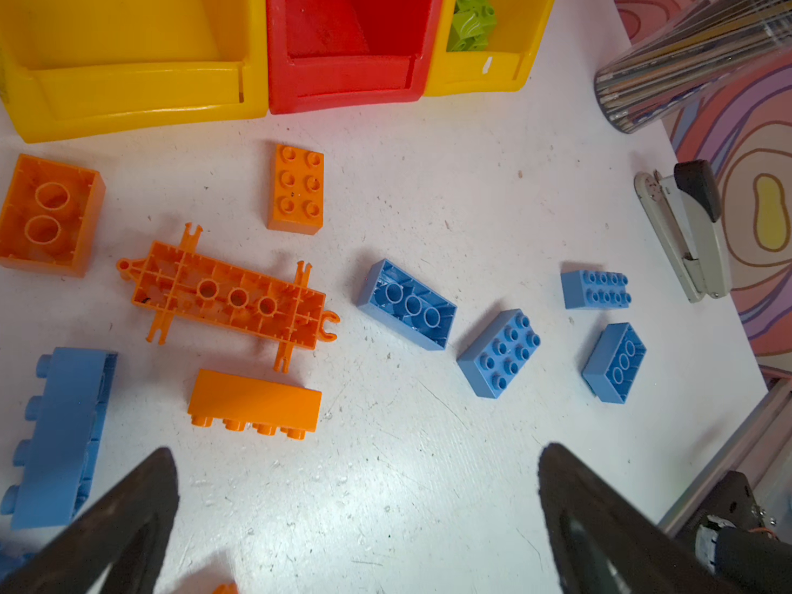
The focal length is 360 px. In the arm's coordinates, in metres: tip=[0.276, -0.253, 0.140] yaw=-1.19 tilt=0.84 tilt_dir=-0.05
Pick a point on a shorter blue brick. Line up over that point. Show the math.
Shorter blue brick: pixel (503, 347)
Going straight down, the gripper lands at: (265, 427)
Error right in the picture ≈ 0.174 m
Error up in the picture ≈ 0.041 m
Picture right, in the arm's axes = (cos(yaw), sin(yaw)) = (cos(-1.19), sin(-1.19)) = (0.372, -0.928)
Picture up, in the arm's axes = (-sin(yaw), cos(yaw)) = (0.928, 0.372)
Move = error right × picture right + error up × picture up = 0.174 × (0.372, -0.928) + 0.041 × (0.928, 0.372) = (0.103, -0.146) m
Target = tip + move = (0.276, -0.253) + (0.103, -0.146) = (0.379, -0.399) m
Distance to move = √(0.103² + (-0.146)²) = 0.179 m
Already lined up (within 0.02 m)? 0.179 ≥ 0.02, so no
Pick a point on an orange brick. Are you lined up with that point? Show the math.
Orange brick: pixel (56, 194)
Going straight down, the gripper lands at: (265, 427)
Error right in the picture ≈ -0.106 m
Error up in the picture ≈ 0.104 m
Picture right, in the arm's axes = (cos(yaw), sin(yaw)) = (cos(-1.19), sin(-1.19)) = (0.372, -0.928)
Picture up, in the arm's axes = (-sin(yaw), cos(yaw)) = (0.928, 0.372)
Move = error right × picture right + error up × picture up = -0.106 × (0.372, -0.928) + 0.104 × (0.928, 0.372) = (0.057, 0.137) m
Target = tip + move = (0.276, -0.253) + (0.057, 0.137) = (0.333, -0.116) m
Distance to move = √(0.057² + 0.137²) = 0.148 m
Lined up (within 0.02 m)? 0.148 ≥ 0.02, so no
